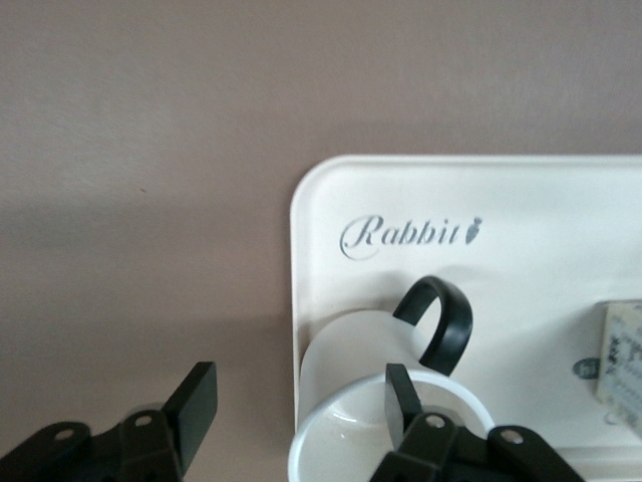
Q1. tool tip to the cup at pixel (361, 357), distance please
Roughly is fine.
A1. approximately 3 centimetres

